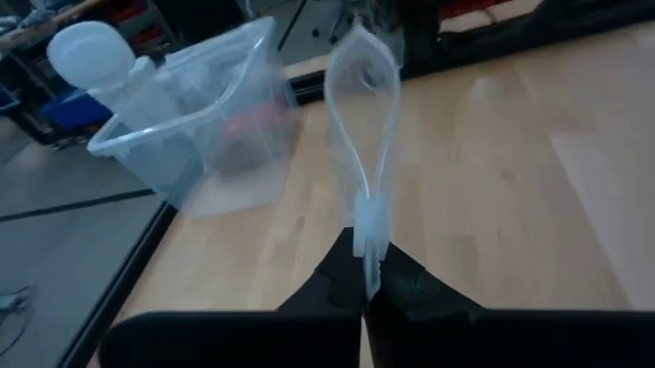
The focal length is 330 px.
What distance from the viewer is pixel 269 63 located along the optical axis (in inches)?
17.28

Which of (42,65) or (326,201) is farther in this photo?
(42,65)

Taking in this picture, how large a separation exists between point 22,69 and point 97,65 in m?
1.38

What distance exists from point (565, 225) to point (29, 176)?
4258mm

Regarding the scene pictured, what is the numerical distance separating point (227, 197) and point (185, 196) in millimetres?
52

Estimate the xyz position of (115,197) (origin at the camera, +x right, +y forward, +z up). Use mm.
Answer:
(-1478, 2263, -75)

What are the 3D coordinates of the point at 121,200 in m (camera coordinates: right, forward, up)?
(-1.399, 2.205, -0.093)

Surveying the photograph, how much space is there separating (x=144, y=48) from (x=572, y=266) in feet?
14.08

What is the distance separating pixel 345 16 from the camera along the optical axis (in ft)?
10.02

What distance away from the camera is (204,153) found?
0.36 meters

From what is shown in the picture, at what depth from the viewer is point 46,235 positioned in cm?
222.1

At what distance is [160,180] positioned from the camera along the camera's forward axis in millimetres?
389

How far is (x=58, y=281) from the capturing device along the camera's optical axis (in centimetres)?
181.2

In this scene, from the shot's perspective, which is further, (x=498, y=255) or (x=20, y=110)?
(x=20, y=110)

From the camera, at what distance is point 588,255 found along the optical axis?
0.807 feet

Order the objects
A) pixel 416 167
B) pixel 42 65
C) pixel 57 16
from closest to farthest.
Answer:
pixel 416 167 < pixel 57 16 < pixel 42 65

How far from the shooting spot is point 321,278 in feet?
0.23
